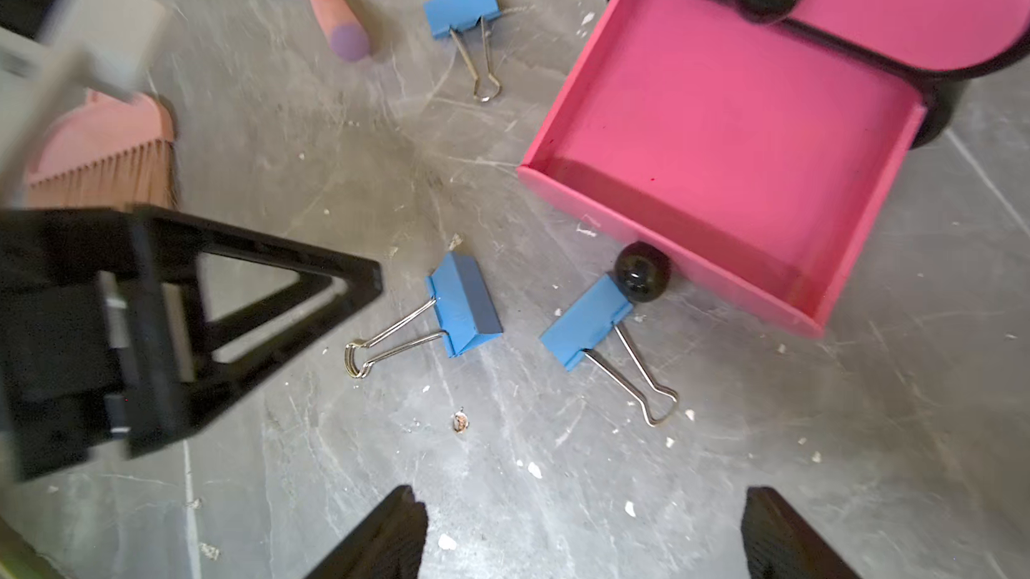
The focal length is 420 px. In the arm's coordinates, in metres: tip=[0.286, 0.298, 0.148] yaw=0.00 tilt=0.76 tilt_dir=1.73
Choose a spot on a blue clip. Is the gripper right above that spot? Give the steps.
Blue clip: at (460, 301)
Where the gripper would land: (617, 444)
Offset right in the image ≈ -0.089 m
Offset up in the image ≈ 0.072 m
Image right, in the arm's axes = (cos(yaw), sin(yaw)) = (cos(0.00), sin(0.00)) = (1.000, 0.000)
Image up, in the arm's axes = (-sin(yaw), cos(yaw)) = (0.000, 1.000)
Move = offset right × image right + offset up × image up = -0.089 × (1.000, 0.000) + 0.072 × (0.000, 1.000) = (-0.089, 0.072) m
Target = tip + move = (0.286, 0.298) + (-0.089, 0.072) = (0.197, 0.370) m
Distance to move = √((-0.089)² + 0.072²) = 0.114 m
Lined up (within 0.02 m)? 0.114 ≥ 0.02, so no
